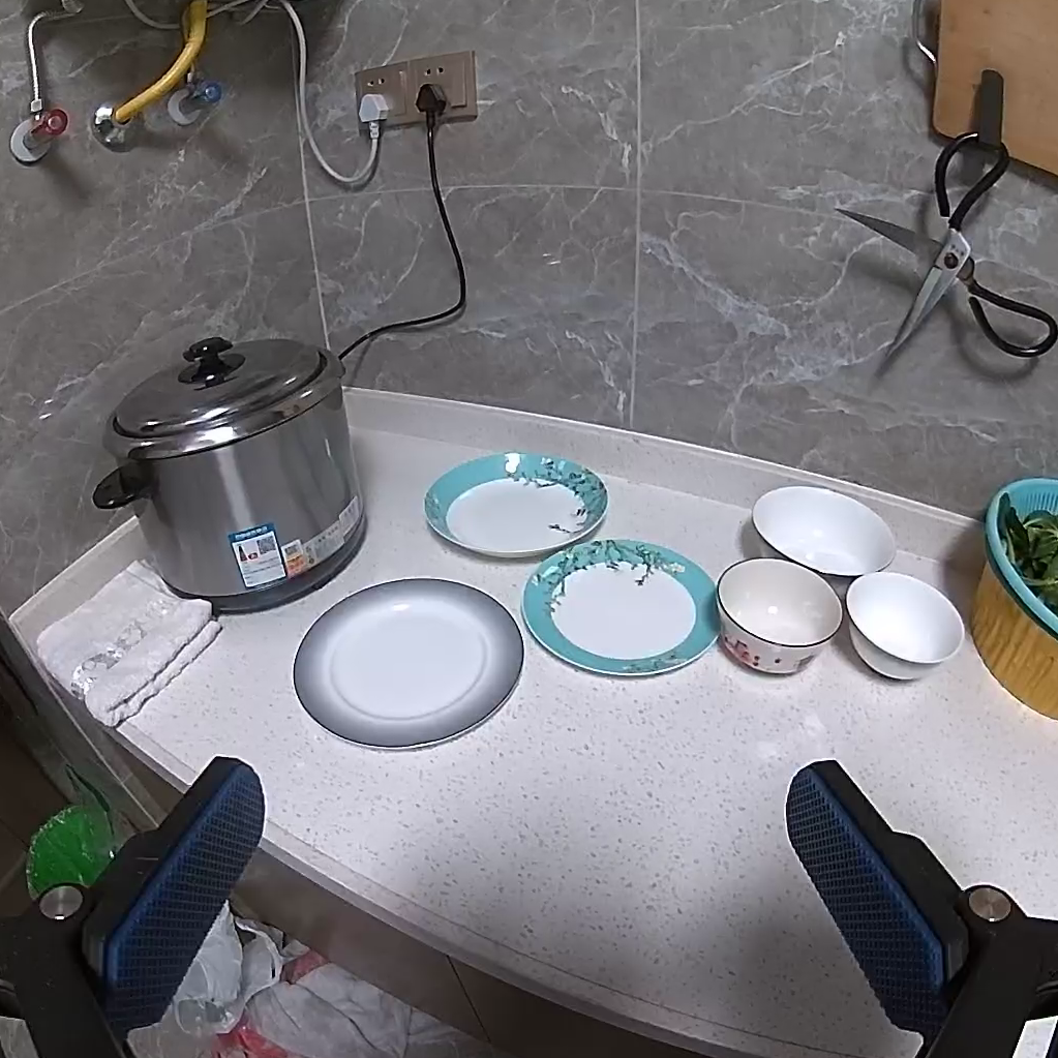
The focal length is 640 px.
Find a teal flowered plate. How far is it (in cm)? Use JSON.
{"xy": [500, 502], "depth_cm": 82.9}
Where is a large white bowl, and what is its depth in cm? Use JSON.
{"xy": [815, 525], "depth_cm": 76.2}
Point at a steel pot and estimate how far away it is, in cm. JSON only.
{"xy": [230, 446], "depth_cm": 54.7}
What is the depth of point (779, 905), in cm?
40.6
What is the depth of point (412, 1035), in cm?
104.9
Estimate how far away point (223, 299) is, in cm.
73.9
